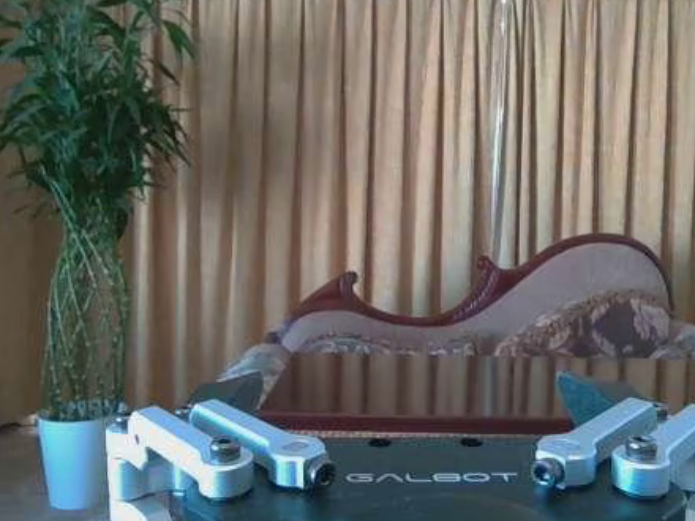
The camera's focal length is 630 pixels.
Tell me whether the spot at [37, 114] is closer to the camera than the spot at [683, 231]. yep
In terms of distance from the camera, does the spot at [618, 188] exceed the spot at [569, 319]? yep
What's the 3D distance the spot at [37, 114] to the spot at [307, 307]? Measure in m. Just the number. 1.24
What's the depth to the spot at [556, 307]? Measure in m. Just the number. 2.48
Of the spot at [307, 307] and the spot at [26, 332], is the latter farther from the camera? yep
